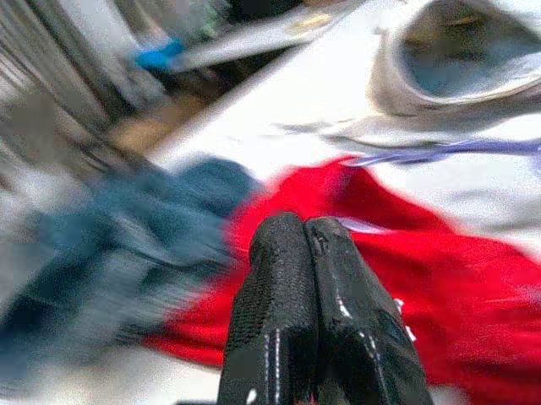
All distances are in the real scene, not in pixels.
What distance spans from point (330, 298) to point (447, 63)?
1.325ft

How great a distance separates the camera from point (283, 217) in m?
0.087

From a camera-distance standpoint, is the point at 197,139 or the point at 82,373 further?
the point at 197,139

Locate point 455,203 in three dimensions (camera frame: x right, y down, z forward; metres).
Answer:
(0.162, -0.002, 0.292)

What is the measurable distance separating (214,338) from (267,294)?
0.210m

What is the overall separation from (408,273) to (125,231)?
0.700 feet

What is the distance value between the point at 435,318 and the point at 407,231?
73 millimetres

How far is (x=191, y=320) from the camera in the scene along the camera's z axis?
0.264 metres

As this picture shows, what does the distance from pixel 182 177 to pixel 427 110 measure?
26.1 cm

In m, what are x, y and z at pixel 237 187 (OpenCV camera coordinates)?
(-0.033, -0.019, 0.355)

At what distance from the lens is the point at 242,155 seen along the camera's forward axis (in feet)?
1.589

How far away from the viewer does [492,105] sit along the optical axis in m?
0.331

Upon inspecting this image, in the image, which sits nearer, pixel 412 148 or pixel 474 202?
pixel 474 202

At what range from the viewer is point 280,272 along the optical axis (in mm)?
66

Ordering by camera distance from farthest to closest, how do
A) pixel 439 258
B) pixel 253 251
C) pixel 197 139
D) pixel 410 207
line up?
pixel 197 139, pixel 410 207, pixel 439 258, pixel 253 251

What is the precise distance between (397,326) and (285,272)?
0.023m

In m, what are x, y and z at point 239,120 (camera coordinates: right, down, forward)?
(-0.052, -0.148, 0.583)

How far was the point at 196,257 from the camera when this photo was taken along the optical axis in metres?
0.266

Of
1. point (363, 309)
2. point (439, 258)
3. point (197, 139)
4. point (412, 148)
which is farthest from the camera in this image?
point (197, 139)

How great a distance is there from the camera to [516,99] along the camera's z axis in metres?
0.324

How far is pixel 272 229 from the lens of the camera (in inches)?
3.21

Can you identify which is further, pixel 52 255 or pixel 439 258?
pixel 52 255

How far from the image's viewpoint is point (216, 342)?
0.250m
